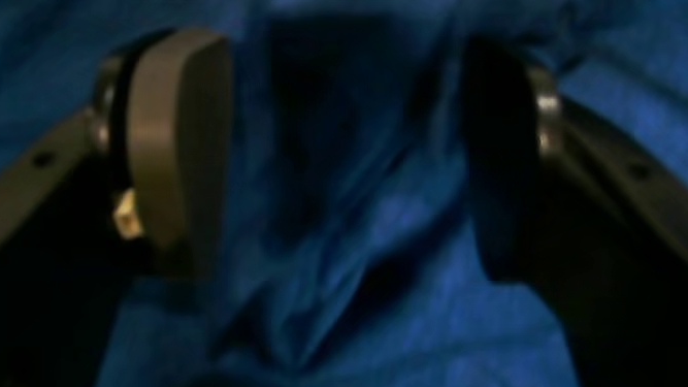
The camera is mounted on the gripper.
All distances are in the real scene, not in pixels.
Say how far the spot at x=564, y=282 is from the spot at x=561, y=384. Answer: 4.5 inches
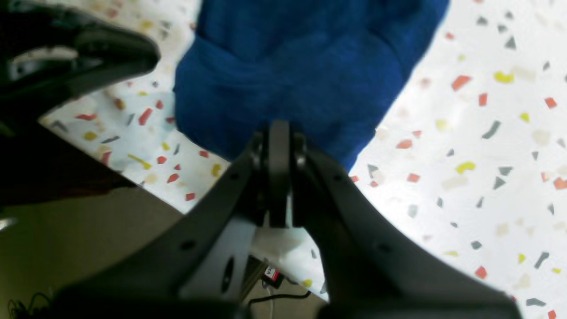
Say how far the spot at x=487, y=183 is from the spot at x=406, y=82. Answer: 3.7 inches
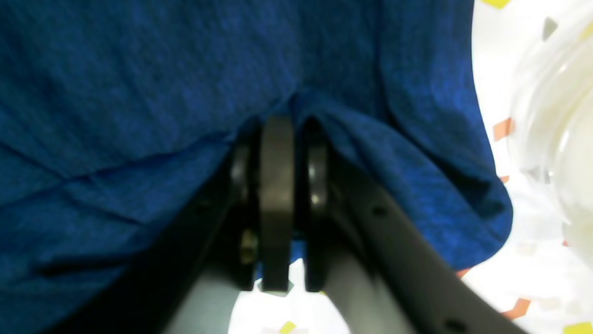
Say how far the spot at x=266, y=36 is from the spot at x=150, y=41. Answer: 1.3 inches
